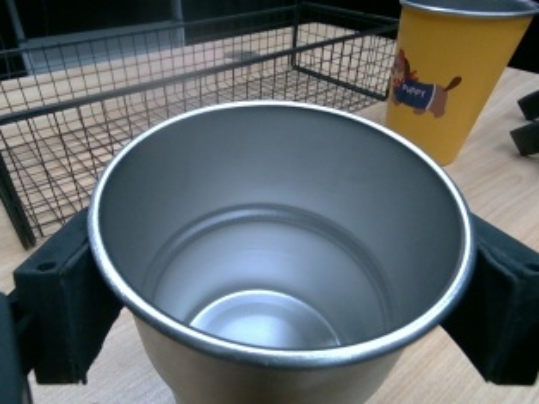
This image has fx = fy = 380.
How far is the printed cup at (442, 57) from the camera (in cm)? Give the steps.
Physical size ≈ 7.4 cm
Endpoints: (399, 32), (494, 87)
Size in pixels = √((494 - 399)² + (87 - 32)²) = 110 px
Depth = focal length · physical size / size in pixels = 380 · 7.4 / 110 = 25.6 cm
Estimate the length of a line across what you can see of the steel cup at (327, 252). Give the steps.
Physical size ≈ 6.4 cm
Endpoints: (93, 252), (476, 252)
Size in pixels = 476 - 93 = 383 px
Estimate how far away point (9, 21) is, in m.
1.659
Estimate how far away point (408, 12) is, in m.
0.247
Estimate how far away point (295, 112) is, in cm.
9.3
